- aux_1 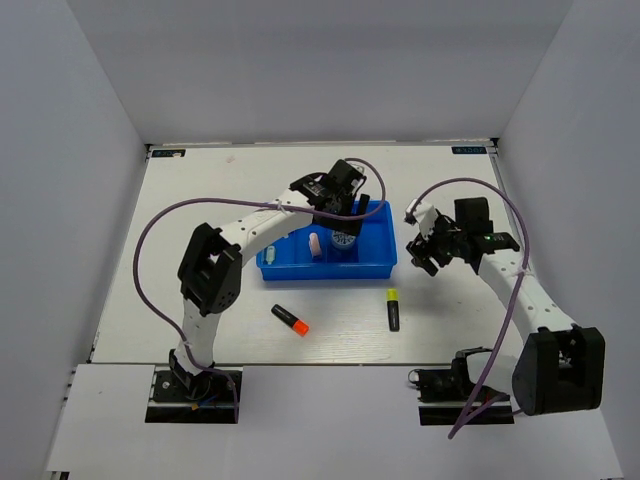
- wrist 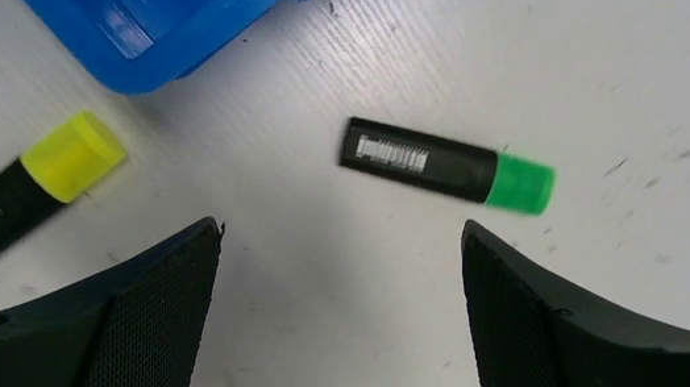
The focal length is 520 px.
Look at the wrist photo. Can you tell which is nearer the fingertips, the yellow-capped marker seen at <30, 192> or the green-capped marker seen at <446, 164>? the green-capped marker
